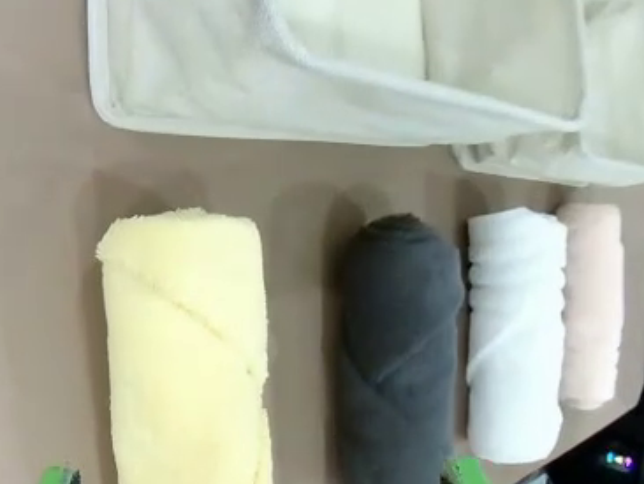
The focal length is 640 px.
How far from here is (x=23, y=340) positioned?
0.919 feet

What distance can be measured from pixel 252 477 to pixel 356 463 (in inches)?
5.02

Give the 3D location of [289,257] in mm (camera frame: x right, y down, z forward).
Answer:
(-20, 10, 397)

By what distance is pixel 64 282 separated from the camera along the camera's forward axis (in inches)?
11.60

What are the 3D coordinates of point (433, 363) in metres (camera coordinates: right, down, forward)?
(0.071, 0.075, 0.391)

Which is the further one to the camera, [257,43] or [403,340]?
[403,340]

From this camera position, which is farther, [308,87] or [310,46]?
[310,46]

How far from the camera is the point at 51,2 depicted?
0.285 meters

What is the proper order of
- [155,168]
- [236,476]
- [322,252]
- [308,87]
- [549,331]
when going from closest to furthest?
[308,87]
[236,476]
[155,168]
[322,252]
[549,331]

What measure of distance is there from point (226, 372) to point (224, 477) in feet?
0.165

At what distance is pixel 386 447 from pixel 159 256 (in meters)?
0.206

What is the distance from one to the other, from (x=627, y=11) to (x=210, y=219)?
58.3 cm

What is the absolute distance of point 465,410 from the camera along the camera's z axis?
54.5 centimetres

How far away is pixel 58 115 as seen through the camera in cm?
29.1

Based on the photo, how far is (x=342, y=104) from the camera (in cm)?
28.4

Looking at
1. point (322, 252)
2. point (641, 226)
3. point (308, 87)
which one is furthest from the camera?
point (641, 226)

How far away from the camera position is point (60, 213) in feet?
0.963

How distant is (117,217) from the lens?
12.41 inches

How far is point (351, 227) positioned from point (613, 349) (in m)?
0.363

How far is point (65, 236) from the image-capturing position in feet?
0.969

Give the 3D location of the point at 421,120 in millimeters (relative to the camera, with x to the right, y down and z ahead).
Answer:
(54, -65, 336)

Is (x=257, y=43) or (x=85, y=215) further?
(x=85, y=215)

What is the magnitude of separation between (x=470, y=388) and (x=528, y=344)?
67 mm
